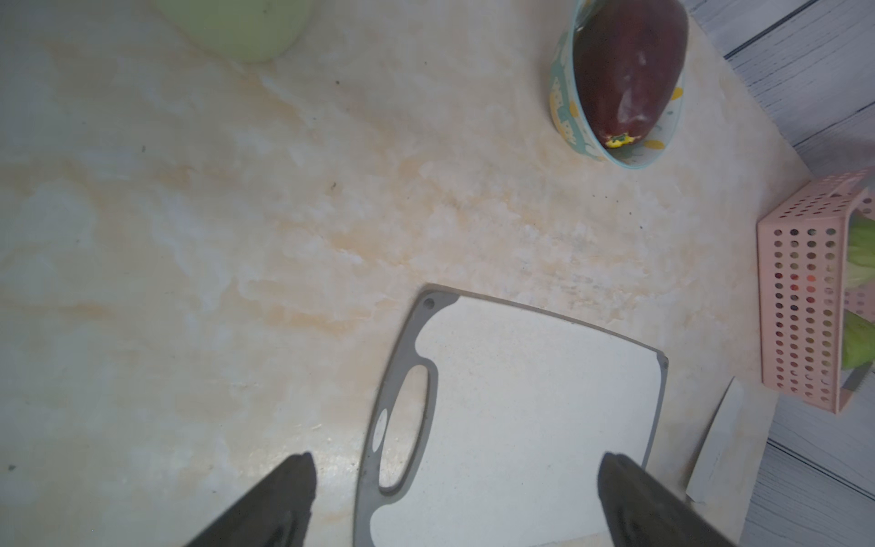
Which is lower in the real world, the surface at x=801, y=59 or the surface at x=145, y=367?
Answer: surface at x=145, y=367
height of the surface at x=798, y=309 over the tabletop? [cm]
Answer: 4.2
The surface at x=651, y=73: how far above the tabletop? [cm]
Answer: 7.1
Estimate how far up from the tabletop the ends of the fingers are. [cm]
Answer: 12.3
